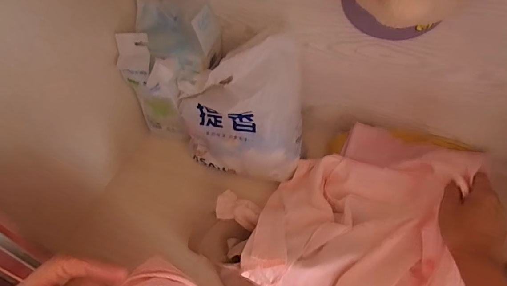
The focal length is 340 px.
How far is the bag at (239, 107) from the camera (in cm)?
63.7
